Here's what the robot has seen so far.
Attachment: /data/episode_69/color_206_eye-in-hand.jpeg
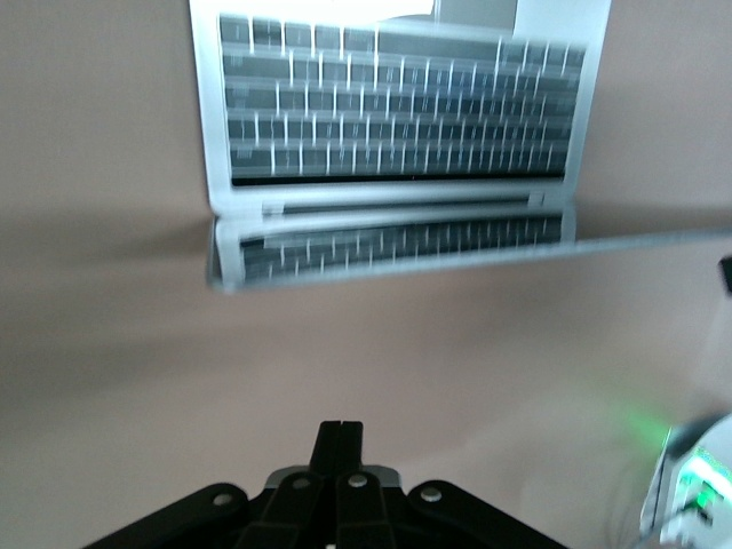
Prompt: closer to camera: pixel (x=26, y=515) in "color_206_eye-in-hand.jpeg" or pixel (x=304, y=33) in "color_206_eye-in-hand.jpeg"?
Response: Pixel (x=304, y=33) in "color_206_eye-in-hand.jpeg".

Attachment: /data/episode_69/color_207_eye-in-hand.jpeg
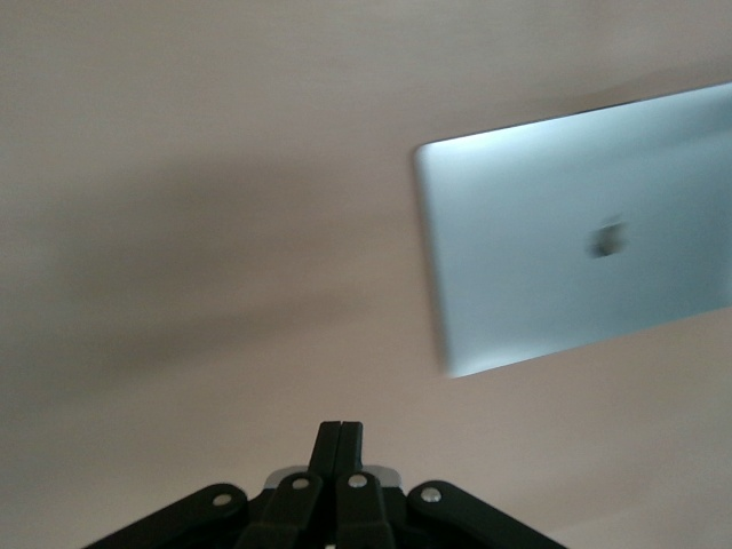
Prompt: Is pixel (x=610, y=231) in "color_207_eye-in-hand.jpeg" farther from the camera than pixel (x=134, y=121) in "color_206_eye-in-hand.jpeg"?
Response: Yes.

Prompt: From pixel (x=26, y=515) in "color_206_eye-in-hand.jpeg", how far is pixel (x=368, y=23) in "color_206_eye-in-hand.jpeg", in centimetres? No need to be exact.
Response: 44 centimeters.

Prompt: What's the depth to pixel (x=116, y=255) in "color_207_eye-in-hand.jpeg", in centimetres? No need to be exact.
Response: 33 centimeters.

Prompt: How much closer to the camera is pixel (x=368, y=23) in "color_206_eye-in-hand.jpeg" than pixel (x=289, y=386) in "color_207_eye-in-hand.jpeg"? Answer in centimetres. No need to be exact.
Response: 10 centimeters.

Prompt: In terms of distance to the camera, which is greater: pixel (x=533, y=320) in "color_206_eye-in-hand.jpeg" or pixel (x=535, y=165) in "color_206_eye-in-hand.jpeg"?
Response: Pixel (x=533, y=320) in "color_206_eye-in-hand.jpeg".

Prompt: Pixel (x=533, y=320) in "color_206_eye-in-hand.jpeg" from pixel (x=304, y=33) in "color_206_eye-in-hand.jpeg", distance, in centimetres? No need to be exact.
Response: 33 centimeters.

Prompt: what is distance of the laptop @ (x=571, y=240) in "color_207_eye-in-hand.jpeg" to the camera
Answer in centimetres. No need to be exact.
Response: 39 centimeters.

